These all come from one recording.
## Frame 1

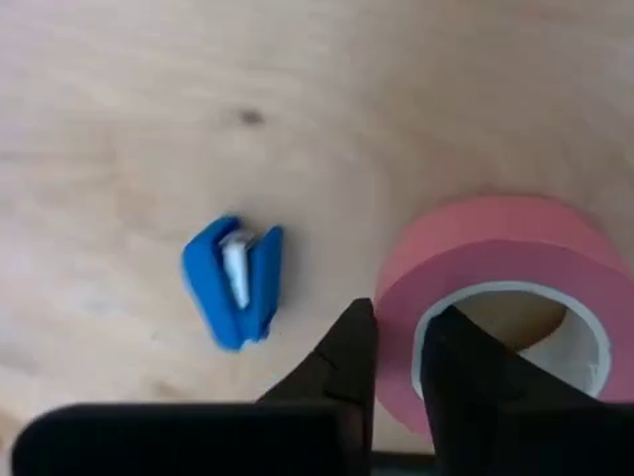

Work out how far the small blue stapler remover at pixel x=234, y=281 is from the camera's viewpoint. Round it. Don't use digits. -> twelve centimetres
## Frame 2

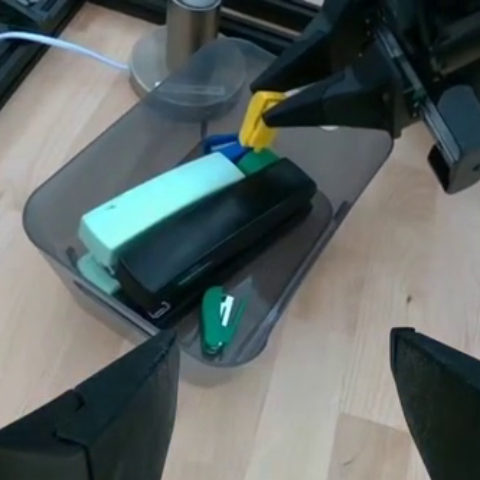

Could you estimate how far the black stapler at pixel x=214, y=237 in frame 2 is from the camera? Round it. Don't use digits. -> twenty-six centimetres
